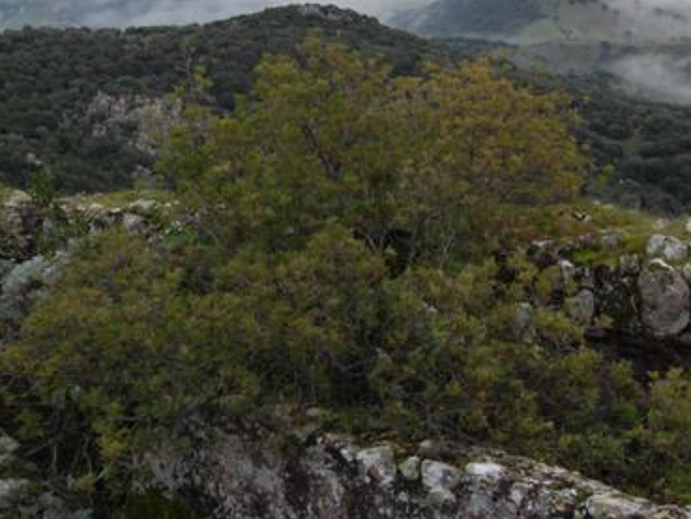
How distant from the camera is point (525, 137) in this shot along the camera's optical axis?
33.4ft

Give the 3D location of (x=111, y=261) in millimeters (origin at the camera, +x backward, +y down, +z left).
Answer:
(-8968, 19, 2357)

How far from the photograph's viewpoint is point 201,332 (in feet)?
25.3

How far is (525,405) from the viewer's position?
7811 mm

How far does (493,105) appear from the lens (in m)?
10.3

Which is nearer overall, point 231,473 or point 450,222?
point 231,473

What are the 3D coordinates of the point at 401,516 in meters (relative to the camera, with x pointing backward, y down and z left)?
(-7.18, 2.05, -0.45)

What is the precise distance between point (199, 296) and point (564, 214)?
5.29 meters

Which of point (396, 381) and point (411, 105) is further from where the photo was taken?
point (411, 105)

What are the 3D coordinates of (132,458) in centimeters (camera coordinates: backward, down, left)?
(-834, 186, 200)

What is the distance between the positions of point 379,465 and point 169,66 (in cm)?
5121

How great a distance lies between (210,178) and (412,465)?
13.6 ft

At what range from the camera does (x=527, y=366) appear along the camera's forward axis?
8.16m

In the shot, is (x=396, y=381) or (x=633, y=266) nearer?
(x=396, y=381)

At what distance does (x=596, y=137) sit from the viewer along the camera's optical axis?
178ft

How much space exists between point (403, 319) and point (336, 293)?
651mm

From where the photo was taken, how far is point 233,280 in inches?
334

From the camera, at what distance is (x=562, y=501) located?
6759mm

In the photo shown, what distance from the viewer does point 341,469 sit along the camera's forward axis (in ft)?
24.3

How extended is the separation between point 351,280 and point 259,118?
2787 millimetres

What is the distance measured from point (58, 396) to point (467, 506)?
12.9ft
